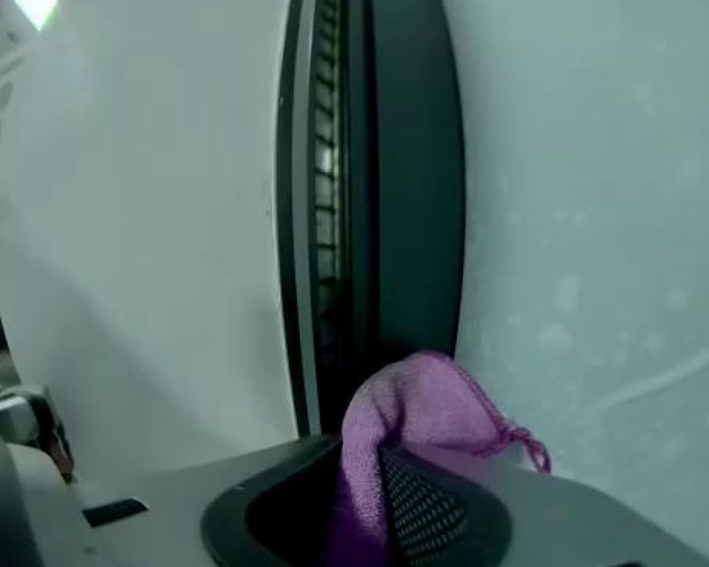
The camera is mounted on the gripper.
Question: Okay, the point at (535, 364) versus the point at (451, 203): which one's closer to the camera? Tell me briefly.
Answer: The point at (535, 364), it seems.

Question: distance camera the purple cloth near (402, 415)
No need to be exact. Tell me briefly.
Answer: That's 98 millimeters.

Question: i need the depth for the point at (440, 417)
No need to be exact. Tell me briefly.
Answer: It's about 97 millimeters away.

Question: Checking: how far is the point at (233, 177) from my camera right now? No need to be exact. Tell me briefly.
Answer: I'd say 162 millimeters.

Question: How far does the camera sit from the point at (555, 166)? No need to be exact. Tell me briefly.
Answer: The depth is 67 millimeters.

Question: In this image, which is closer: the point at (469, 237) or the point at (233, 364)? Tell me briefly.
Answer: The point at (469, 237), by the look of it.

